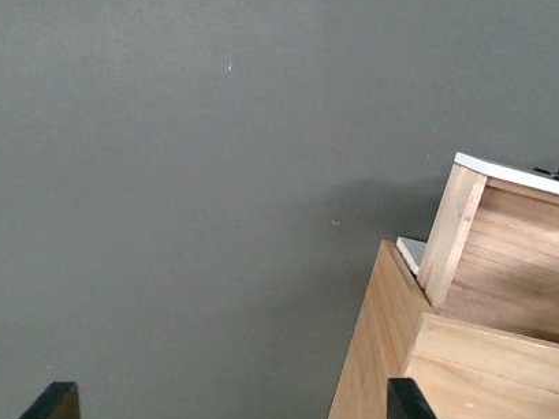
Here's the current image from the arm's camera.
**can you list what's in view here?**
there's a plain grey surface, a light wooden structure with a white-topped edge, and two dark gripper tips at the bottom.

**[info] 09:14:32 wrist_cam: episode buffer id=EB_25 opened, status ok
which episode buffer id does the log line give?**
the log line gives the episode buffer id as EB_25.

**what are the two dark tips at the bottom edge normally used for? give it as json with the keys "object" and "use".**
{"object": "gripper fingers", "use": "grasping and holding things"}

**What's the distance to pixel (362,302) from the camera position?**
616 mm

**State how much farther from the camera pixel (287,311) is than pixel (410,384).**
478 mm

**Estimate the camera's range to the point at (375,388).**
478 mm

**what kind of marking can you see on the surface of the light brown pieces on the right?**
they have a streaky wood grain running along them.

